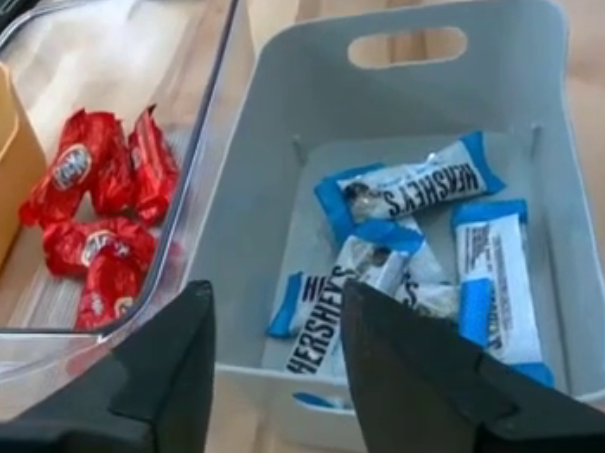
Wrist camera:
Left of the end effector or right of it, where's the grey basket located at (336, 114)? Right.
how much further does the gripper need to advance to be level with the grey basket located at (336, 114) 22.5 cm.
